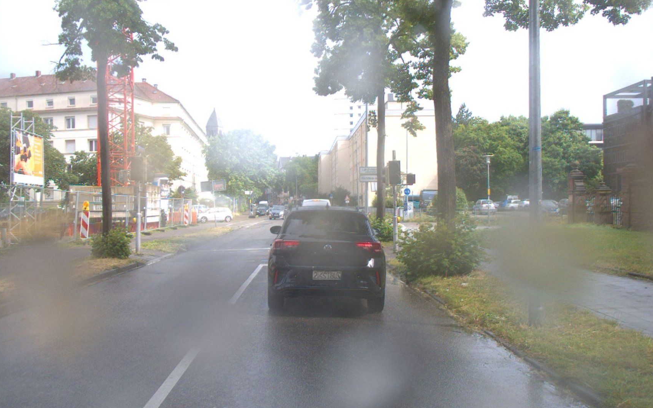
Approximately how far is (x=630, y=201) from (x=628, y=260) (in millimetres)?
16705

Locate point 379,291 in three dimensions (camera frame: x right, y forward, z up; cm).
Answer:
(74, 864, -117)

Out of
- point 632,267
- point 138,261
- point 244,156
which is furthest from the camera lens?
point 244,156

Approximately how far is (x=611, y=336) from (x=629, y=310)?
1752 millimetres

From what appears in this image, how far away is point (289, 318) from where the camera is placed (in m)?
8.53

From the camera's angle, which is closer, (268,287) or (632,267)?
(268,287)

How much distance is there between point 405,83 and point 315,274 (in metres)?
17.9

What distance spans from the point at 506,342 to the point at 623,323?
158 cm

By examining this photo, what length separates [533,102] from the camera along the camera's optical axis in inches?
311

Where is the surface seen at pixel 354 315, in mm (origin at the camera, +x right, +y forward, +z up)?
(390, 8714, -1506)

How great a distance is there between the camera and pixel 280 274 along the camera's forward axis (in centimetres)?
866

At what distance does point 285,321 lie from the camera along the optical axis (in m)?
8.53

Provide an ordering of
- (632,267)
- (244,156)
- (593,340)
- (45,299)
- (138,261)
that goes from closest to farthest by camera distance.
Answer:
(593,340) < (45,299) < (632,267) < (138,261) < (244,156)

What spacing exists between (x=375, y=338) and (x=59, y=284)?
271 inches

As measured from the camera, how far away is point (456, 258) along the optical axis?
1282 centimetres

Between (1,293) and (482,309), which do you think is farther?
(1,293)

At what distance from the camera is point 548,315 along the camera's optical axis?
7.92 m

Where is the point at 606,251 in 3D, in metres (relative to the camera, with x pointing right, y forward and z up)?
(7.18, 15.86, -1.17)

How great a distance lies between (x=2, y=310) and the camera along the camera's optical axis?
937 cm

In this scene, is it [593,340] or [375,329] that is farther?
[375,329]

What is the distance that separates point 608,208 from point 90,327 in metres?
29.1

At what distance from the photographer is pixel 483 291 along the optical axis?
10.5 meters

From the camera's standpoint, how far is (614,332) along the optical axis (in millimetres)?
7048
